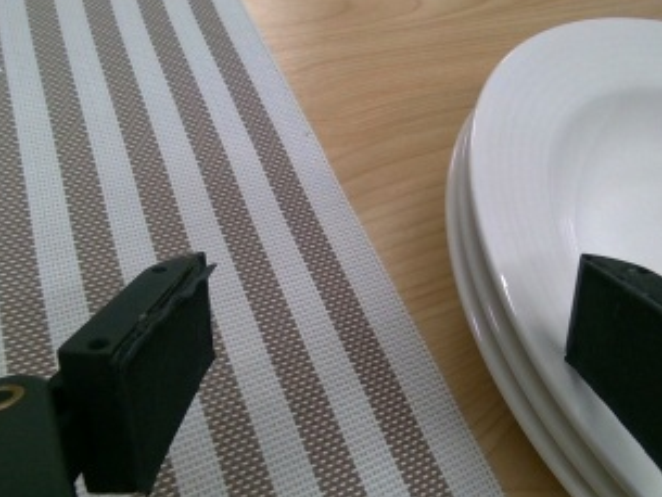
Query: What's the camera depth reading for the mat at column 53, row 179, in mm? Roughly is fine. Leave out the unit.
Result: 166
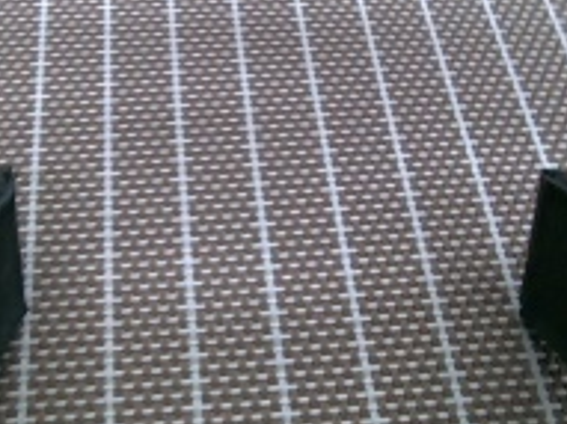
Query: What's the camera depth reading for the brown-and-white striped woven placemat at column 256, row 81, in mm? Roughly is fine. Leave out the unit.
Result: 119
